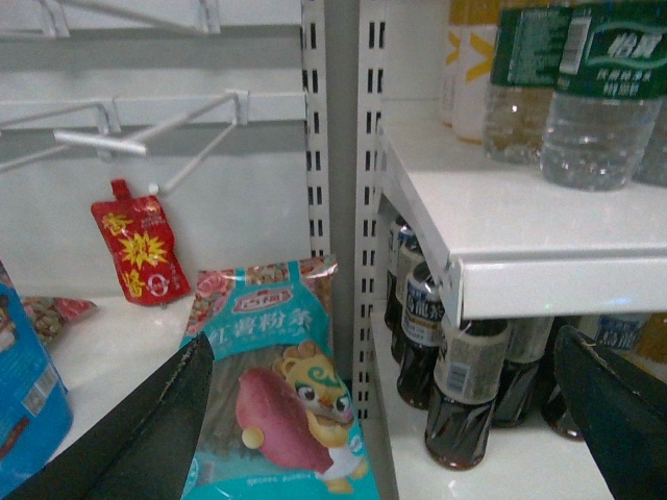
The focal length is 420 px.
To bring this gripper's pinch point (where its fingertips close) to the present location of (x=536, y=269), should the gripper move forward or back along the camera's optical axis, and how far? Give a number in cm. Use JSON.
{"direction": "forward", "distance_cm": 11.8}

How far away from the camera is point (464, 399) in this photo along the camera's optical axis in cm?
37.4

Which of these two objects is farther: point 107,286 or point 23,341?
point 107,286

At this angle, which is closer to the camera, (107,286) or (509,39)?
(509,39)

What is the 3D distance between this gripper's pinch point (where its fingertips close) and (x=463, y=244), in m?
0.143

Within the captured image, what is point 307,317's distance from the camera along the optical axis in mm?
486

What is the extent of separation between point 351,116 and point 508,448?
42.7 centimetres

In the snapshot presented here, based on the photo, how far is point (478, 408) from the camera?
0.379 meters

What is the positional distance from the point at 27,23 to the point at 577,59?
499 mm

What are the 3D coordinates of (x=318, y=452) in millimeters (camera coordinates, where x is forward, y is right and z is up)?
(351, -21, -161)

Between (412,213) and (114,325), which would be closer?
(412,213)

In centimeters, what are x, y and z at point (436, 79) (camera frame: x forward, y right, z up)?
(49.4, 11.0, 21.6)

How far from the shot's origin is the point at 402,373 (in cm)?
49.9

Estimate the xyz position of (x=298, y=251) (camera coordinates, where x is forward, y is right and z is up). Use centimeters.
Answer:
(60.5, -6.5, 1.4)

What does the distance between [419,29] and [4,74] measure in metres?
0.457

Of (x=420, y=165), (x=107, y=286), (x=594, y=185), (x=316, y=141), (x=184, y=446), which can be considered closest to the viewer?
(x=184, y=446)

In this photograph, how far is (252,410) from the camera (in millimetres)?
373

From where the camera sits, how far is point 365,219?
1.934 ft

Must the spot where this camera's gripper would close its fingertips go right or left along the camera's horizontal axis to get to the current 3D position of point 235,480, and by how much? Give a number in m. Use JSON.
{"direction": "left", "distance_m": 0.095}

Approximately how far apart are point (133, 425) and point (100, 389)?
467mm

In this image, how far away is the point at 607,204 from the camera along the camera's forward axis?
0.277 meters

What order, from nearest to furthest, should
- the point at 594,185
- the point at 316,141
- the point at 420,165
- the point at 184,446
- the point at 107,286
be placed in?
1. the point at 184,446
2. the point at 594,185
3. the point at 420,165
4. the point at 316,141
5. the point at 107,286

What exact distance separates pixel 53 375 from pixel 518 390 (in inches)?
18.69

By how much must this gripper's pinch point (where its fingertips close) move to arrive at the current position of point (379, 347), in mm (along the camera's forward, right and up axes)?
(497, 43, -100)

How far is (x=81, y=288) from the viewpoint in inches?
23.65

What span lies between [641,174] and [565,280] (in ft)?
0.511

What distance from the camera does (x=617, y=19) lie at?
24.5cm
